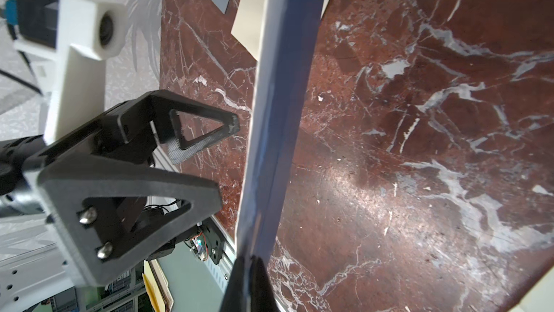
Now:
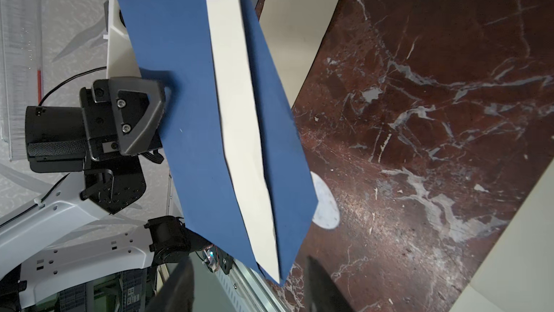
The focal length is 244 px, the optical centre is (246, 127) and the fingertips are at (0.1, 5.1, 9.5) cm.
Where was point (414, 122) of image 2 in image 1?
[453, 104]
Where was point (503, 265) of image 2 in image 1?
out of view
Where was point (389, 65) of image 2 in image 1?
[421, 29]
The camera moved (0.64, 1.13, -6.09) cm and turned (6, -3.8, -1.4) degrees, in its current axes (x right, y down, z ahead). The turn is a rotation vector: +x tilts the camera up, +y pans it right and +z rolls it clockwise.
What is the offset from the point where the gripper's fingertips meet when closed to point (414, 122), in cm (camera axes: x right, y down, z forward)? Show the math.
In image 1: (453, 104)
Lens distortion: small
With the camera's turn undone = (453, 104) rotated by (-6, 3.8, 1.4) degrees = (482, 135)
Shift in x = 482 - 414 = 68 px
Pixels from centre = 482 - 246 = 236 px
Depth = (focal length * move right - pixels from centre * move ahead) / shift = (244 * 0.64 - 236 * (-6.09)) / 68 = (156.16 - (-1437.24)) / 68 = 1593.4 / 68 = 23.4 cm
Right of the camera = (x - centre x) * depth / focal length = (414 - 246) * 23.4 / 244 = 16.1 cm
Down from the camera = (y - centre y) * depth / focal length = (122 - 127) * 23.4 / 244 = -0.5 cm
From the fingertips = (right, down, depth) - fingertips = (16.1, -0.5, 23.4) - (0.1, 5.1, 9.5) = (16.0, -5.6, 13.9) cm
Between the fingers? no
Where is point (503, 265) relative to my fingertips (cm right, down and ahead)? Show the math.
In image 1: out of view, so can't triangulate
Depth by eye: about 18.5 cm
Right of the camera: about 19.6 cm
Down from the camera: about 9.8 cm
From the fingertips = (right, down, depth) - fingertips = (19.6, 9.8, 18.5) - (0.1, 5.1, 9.5) = (19.5, 4.7, 9.0) cm
Between the fingers? no
